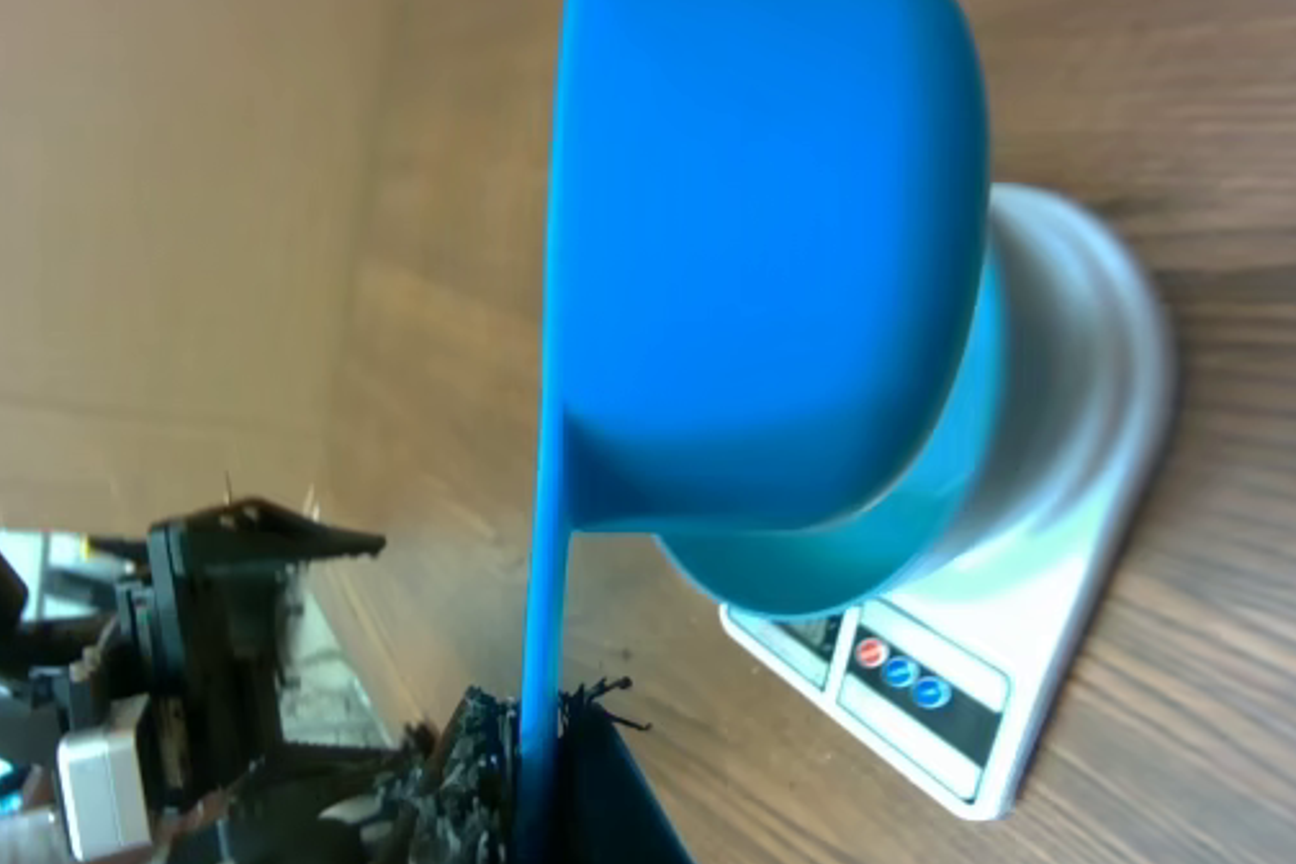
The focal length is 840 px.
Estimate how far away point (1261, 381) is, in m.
0.250
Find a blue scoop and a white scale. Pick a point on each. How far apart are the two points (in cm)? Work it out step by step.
Blue scoop: pixel (765, 235), depth: about 8.9 cm
White scale: pixel (932, 669), depth: about 31.2 cm
Offset across the image: about 16.2 cm
Depth offset = 31.2 - 8.9 = 22.3 cm
Total distance = sqrt(offset across the image^2 + depth offset^2) = sqrt(16.2^2 + 22.3^2) = 27.6 cm
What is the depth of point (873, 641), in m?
0.335
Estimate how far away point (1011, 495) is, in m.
0.254
